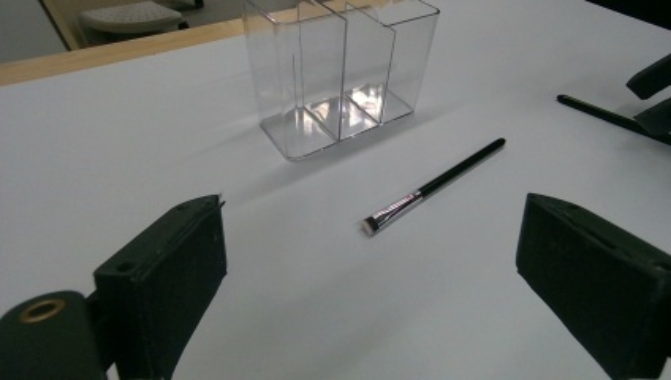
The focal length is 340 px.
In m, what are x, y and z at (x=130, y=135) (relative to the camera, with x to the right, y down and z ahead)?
(-0.163, -0.043, 0.270)

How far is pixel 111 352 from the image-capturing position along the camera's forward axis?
6.3 centimetres

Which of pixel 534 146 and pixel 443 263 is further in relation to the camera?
pixel 534 146

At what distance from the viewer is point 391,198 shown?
0.236 metres

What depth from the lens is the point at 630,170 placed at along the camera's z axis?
265 millimetres

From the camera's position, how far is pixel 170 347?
2.75 inches

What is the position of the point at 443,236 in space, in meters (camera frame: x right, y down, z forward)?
(0.068, 0.030, 0.216)

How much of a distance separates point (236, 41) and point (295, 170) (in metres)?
0.216

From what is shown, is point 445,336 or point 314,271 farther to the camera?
point 314,271

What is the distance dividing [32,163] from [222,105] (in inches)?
5.61

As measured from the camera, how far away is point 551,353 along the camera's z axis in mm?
171

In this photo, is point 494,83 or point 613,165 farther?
point 494,83

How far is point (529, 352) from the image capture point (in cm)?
17.1

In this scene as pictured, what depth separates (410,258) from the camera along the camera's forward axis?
0.671 ft

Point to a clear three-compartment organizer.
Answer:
(341, 72)

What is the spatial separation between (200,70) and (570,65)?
39.5 cm

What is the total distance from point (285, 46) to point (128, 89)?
0.665 ft

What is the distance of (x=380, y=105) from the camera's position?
10.59 inches
